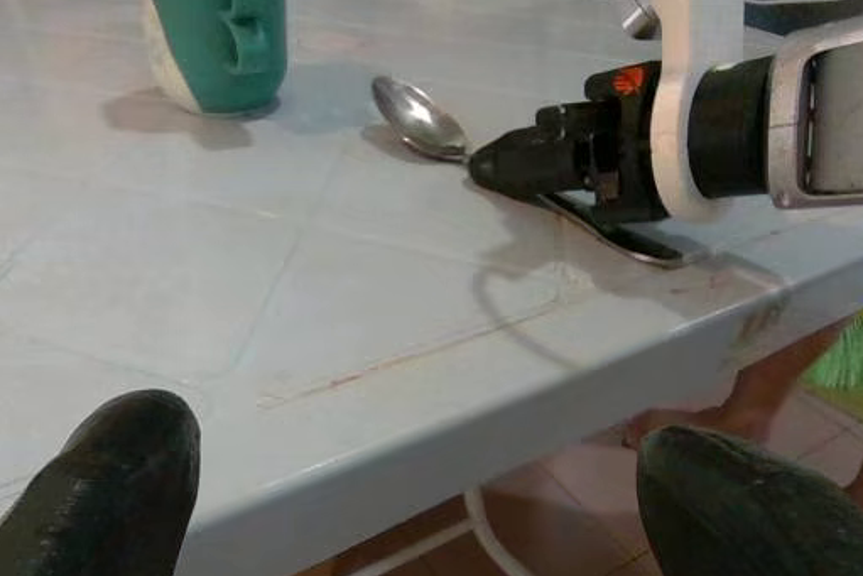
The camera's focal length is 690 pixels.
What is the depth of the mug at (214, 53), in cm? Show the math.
True span ≈ 7.4 cm
Opposite edges: (149, 53), (287, 53)
Span in pixels = 287 - 149 = 138 px
Distance from the camera = focal length · true span / span in pixels = 690 · 7.4 / 138 = 37.0 cm
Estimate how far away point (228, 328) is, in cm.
23.8
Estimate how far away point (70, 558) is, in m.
0.062
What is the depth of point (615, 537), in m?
1.013
